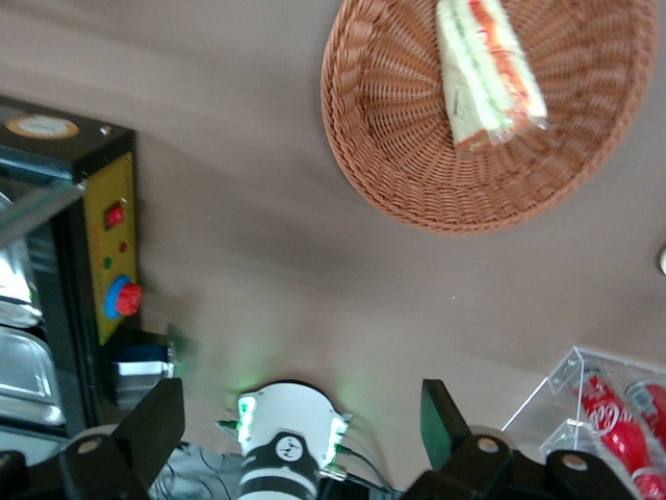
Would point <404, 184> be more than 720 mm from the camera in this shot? Nope
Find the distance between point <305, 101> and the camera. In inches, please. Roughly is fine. About 17 in
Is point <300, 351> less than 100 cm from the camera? Yep
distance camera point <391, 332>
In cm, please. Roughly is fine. About 61 cm
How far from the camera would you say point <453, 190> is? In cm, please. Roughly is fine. About 47 cm
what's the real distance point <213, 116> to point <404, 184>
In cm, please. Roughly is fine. About 23 cm
